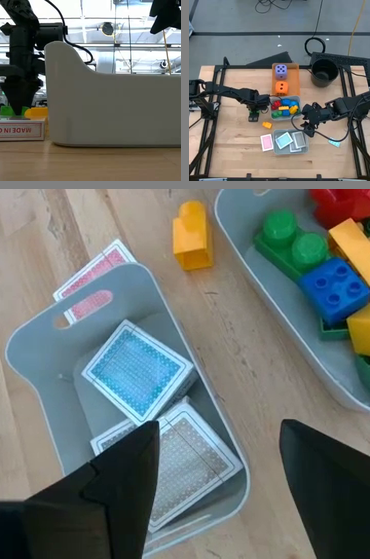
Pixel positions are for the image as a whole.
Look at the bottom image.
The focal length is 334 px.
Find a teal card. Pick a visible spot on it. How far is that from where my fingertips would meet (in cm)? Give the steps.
Where the fingertips would meet: at (218, 433), depth: about 10.9 cm
Teal card: at (138, 374), depth: about 28.2 cm
Ahead = object depth - fingertip depth = 28.2 - 10.9 = 17.3 cm
Right of the fingertips: about -5.1 cm
Down from the fingertips: about -2.1 cm
Total distance = sqrt(ahead^2 + right^2 + down^2) = sqrt(17.3^2 + (-5.1)^2 + (-2.1)^2) = 18.2 cm
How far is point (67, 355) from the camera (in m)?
0.315
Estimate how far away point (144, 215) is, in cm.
35.3
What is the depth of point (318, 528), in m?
0.081
